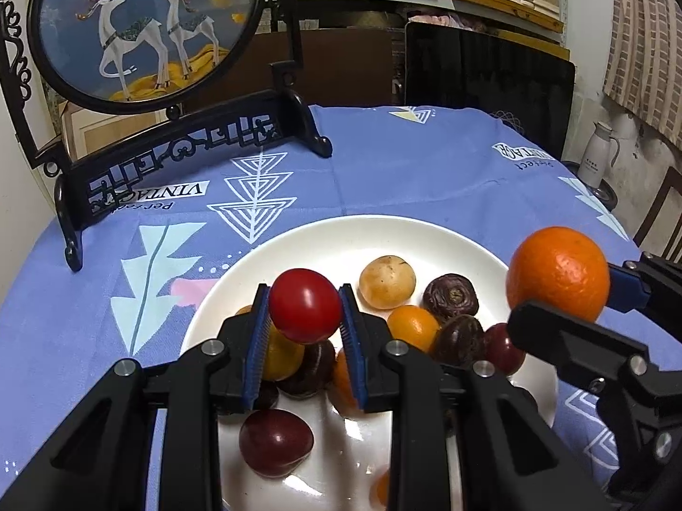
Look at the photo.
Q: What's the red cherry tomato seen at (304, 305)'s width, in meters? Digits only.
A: 0.027
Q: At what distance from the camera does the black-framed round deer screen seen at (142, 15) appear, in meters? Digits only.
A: 0.235
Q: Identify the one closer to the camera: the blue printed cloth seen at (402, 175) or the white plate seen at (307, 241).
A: white plate
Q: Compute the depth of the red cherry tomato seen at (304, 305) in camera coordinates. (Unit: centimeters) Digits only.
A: 10.1
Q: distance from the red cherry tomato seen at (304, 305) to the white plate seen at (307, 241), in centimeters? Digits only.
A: 13.9
